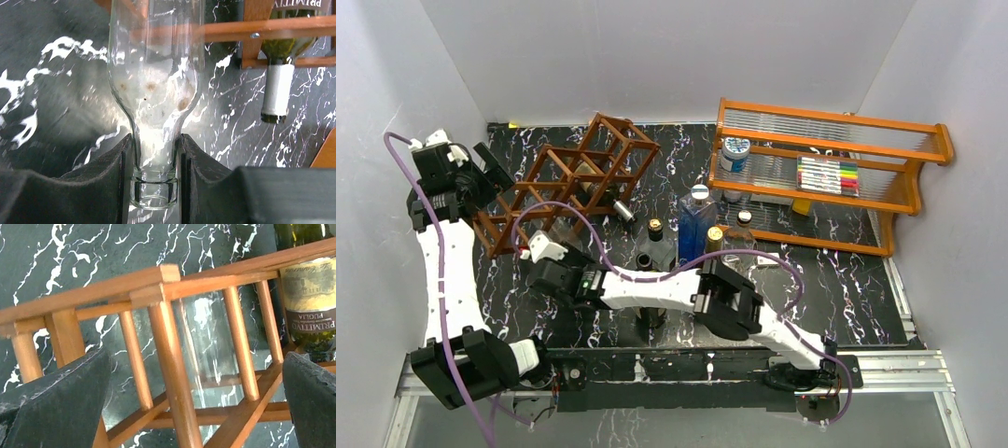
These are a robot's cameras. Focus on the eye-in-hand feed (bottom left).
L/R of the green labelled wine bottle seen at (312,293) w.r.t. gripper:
right
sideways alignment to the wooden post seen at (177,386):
0.9 cm to the left
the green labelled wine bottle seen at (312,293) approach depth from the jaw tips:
17.0 cm
